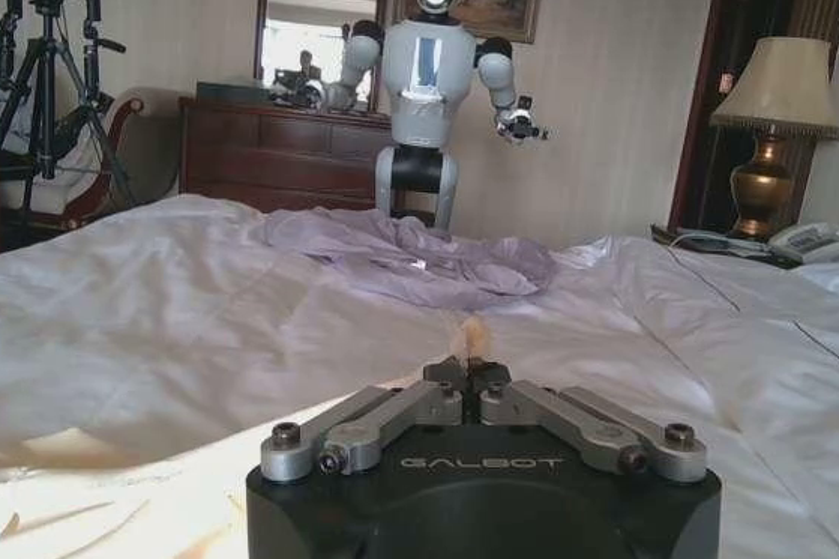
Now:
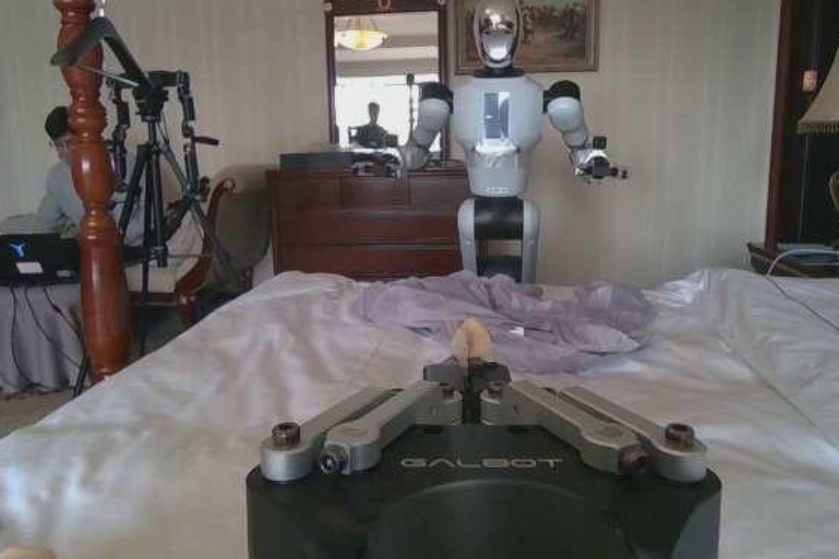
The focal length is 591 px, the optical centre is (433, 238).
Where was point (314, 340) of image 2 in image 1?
[206, 257]
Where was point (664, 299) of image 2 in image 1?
[567, 261]
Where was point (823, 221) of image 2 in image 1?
[720, 213]
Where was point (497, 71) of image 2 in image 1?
[433, 17]
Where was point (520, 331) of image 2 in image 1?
[421, 265]
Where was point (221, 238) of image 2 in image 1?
[122, 162]
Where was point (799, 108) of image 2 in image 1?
[713, 105]
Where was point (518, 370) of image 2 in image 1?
[415, 303]
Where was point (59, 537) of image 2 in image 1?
out of view
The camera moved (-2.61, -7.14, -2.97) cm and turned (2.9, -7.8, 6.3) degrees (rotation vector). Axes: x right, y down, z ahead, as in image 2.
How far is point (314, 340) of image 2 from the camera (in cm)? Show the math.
Match in image 1: (206, 257)
Lens distortion: small
Without the rotation = (206, 257) rotated by (-2.9, 7.8, -6.3) degrees = (298, 305)
Shift in y = 305 - 340 = -35 px
Pixels from centre = 305 - 238 = 67 px
Depth = (focal length * move down - pixels from centre * move ahead) / shift = (591 * (-7.14) - 67 * (-2.97)) / (-35) = (-4219.74 - (-198.99)) / (-35) = -4020.75 / (-35) = 114.9 cm
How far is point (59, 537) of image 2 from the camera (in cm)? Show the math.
Match in image 1: out of view, so can't triangulate
Depth ≈ 55.6 cm
